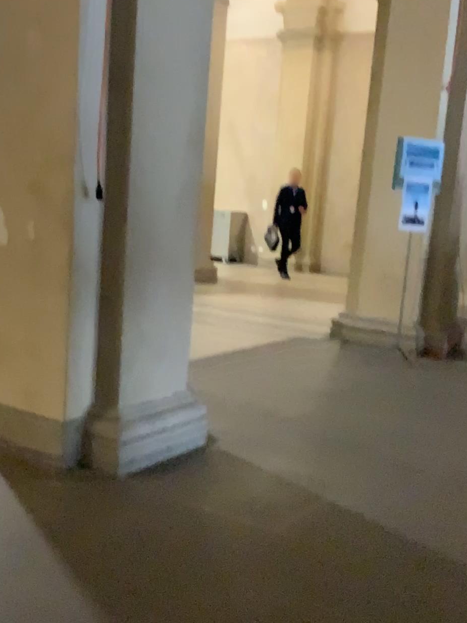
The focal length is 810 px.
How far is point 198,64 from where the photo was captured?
12.2ft

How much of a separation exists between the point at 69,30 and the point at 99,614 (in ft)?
7.68

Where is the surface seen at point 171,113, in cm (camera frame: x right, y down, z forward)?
(-28, -88, 366)

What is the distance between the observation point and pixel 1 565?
8.63 ft

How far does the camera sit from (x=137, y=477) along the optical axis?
3.58 metres

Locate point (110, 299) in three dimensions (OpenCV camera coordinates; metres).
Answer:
(-0.54, -0.05, 3.59)

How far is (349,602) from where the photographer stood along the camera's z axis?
2.57 meters

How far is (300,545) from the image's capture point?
296 cm

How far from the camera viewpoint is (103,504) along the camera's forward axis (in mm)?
3225

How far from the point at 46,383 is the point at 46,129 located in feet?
3.61

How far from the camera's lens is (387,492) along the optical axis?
3.62 meters

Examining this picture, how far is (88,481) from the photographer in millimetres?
3474

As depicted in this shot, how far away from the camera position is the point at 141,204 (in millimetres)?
3651

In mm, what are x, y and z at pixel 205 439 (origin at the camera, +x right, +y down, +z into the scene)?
(-144, 662, 4157)
